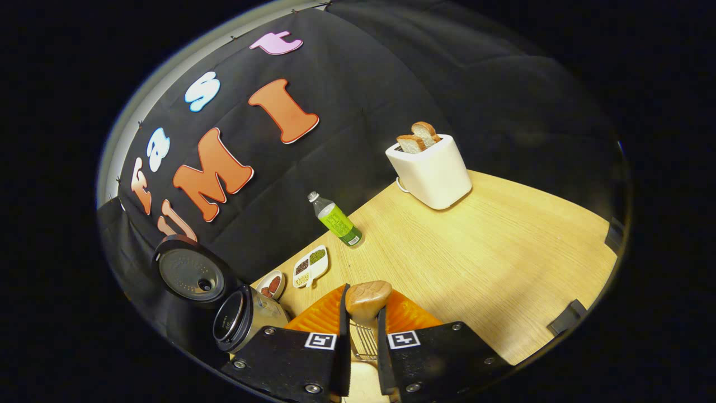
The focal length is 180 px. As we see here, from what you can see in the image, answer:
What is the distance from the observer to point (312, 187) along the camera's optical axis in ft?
2.280

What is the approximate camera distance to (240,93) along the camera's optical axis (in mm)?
456

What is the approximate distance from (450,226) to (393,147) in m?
0.296

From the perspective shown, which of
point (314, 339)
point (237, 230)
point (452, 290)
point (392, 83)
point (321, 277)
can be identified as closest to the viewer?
point (314, 339)

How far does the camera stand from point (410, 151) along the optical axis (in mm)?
402

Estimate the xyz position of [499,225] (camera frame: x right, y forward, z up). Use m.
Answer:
(0.263, 0.260, -0.042)

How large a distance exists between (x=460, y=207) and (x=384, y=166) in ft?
1.394

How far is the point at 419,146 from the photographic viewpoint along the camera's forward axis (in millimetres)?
344

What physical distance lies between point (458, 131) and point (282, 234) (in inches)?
37.11

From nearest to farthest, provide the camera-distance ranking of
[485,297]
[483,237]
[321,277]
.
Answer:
[485,297] → [483,237] → [321,277]

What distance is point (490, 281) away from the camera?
0.196 metres

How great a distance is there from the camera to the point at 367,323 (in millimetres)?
100

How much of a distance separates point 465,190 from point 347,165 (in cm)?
46.3

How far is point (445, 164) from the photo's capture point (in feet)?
1.080

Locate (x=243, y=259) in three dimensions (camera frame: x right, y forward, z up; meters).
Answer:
(-0.587, 0.729, -0.304)

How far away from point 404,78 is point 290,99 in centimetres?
49.2

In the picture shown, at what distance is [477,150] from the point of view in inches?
24.85

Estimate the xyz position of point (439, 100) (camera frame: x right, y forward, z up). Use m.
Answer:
(0.343, 0.583, 0.514)

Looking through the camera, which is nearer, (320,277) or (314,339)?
(314,339)

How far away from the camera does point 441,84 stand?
1.657 ft

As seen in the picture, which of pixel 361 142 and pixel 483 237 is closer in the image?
pixel 483 237

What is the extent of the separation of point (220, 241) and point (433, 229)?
0.906m

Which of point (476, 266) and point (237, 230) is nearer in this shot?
point (476, 266)
